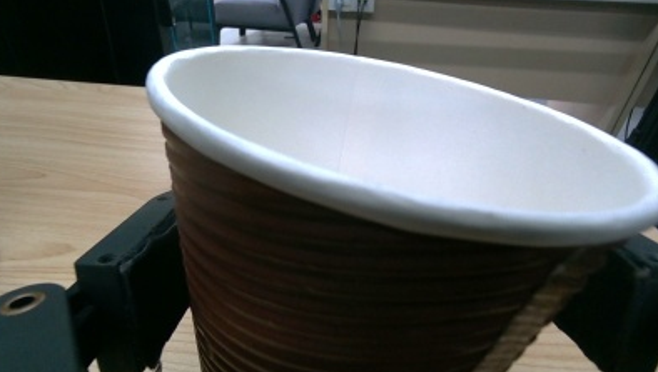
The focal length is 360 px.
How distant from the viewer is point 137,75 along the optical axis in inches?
54.30

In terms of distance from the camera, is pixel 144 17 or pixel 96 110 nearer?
pixel 96 110

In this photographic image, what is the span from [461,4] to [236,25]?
2310 mm

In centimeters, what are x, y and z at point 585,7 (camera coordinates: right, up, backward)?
(89.2, 62.3, -125.1)

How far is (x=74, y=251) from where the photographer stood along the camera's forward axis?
0.617 ft

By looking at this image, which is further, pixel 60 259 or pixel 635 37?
pixel 635 37

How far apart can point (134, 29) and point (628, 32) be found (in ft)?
5.82

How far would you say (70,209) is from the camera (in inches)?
8.58

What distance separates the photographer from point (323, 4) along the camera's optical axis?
4.504 feet

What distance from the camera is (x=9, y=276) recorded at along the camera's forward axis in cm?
17.3

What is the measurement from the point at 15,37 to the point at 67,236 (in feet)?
4.65

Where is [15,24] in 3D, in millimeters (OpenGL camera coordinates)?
(-1015, 525, -1162)

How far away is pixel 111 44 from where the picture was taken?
4.242ft

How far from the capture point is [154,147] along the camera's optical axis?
0.29 m

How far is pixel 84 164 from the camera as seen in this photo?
26.1 cm

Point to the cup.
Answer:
[376, 234]

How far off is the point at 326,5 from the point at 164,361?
144.6 centimetres
